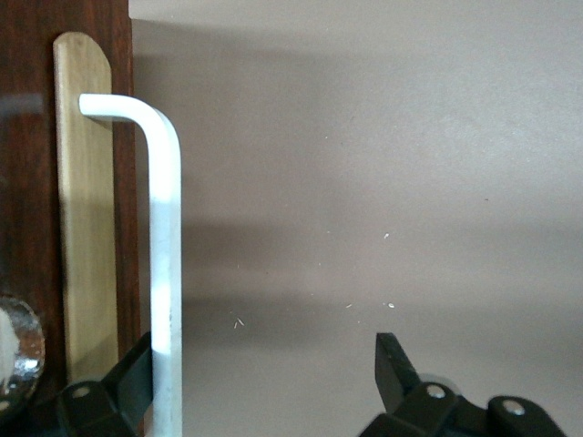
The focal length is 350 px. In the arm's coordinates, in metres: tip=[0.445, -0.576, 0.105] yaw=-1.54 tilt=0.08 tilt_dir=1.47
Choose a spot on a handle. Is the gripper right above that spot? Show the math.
Handle: at (165, 228)
Spot straight below the gripper: (293, 290)
Gap right in the picture ≈ -0.032 m
Gap up in the picture ≈ 0.063 m
Picture right, in the arm's axes = (cos(yaw), sin(yaw)) = (cos(-1.54), sin(-1.54)) = (0.031, -1.000)
Picture up, in the arm's axes = (-sin(yaw), cos(yaw)) = (1.000, 0.031)
Move = gap right × picture right + gap up × picture up = -0.032 × (0.031, -1.000) + 0.063 × (1.000, 0.031) = (0.062, 0.034) m
Target = tip + move = (0.445, -0.576) + (0.062, 0.034) = (0.507, -0.542) m
Distance to move = √(0.062² + 0.034²) = 0.071 m
Lined up (within 0.02 m)? 0.071 ≥ 0.02, so no
